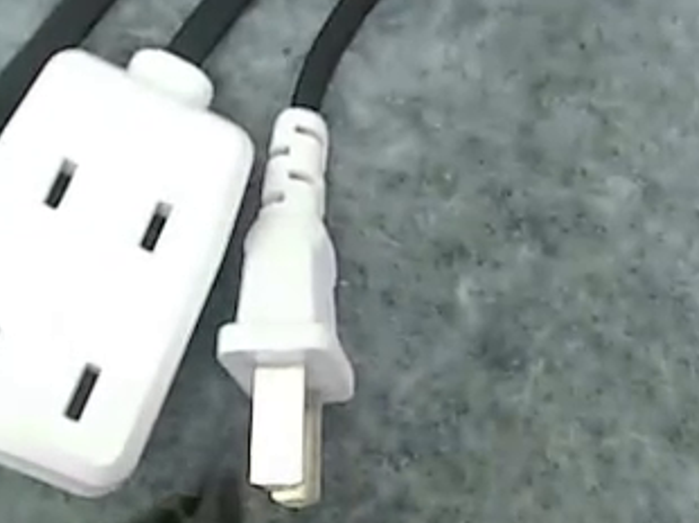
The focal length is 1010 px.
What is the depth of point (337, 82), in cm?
14.9
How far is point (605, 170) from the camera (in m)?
0.156
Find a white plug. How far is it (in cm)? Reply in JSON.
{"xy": [280, 348], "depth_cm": 12.2}
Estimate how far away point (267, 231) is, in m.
0.131
